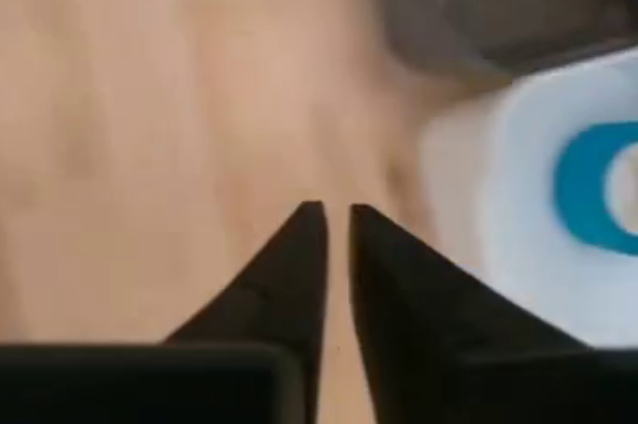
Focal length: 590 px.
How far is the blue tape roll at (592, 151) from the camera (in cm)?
27.0
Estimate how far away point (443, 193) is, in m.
0.260
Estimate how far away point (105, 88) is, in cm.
25.2
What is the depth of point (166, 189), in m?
0.255
